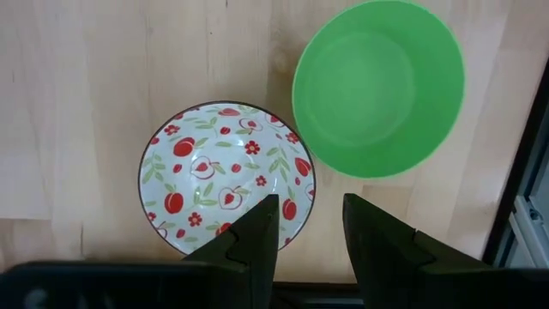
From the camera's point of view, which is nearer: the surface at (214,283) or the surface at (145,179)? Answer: the surface at (214,283)
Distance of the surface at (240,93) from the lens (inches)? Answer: ~8.3 inches
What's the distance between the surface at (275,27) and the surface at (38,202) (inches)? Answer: ~9.2 inches
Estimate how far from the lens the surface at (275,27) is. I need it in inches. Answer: ~7.9 inches
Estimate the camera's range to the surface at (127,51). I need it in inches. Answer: ~7.7 inches
